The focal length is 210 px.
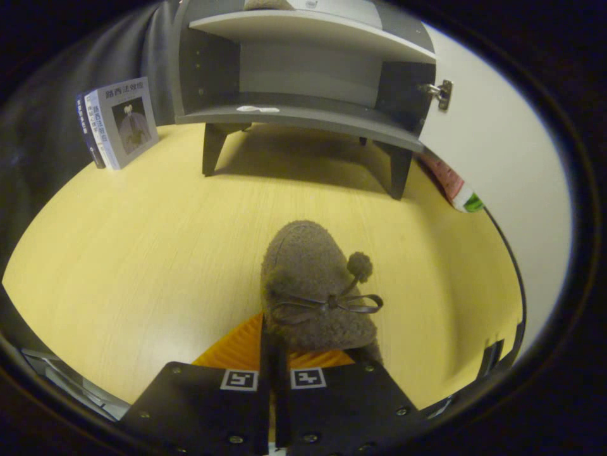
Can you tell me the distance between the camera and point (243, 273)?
202 millimetres

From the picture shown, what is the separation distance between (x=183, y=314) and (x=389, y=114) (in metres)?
0.528

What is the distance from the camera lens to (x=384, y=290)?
208 mm

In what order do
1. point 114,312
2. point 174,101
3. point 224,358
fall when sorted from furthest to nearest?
point 174,101, point 114,312, point 224,358

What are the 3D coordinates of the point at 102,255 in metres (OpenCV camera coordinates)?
(-0.272, 0.040, 0.180)

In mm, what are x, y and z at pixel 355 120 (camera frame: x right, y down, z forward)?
(78, -173, 249)

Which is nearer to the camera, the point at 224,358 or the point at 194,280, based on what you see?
the point at 224,358

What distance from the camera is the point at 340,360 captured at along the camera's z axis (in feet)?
0.254

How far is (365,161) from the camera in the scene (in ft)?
1.317

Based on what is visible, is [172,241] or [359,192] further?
[359,192]

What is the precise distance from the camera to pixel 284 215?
266 mm

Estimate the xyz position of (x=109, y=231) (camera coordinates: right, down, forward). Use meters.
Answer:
(-0.287, 0.002, 0.208)

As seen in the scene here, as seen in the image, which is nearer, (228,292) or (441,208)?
(228,292)

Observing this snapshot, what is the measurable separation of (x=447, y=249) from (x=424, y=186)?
0.584 ft

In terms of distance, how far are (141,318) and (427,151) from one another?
16.41 inches

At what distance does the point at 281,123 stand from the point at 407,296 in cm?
27.8

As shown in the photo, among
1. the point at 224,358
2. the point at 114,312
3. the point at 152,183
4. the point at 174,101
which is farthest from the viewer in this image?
the point at 152,183

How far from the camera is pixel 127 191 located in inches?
10.62

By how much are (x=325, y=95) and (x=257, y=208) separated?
39.3 centimetres

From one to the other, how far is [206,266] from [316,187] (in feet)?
0.678

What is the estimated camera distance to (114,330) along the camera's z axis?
12.3 cm

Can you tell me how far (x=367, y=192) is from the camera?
32.2 centimetres

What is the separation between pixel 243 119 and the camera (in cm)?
22.2
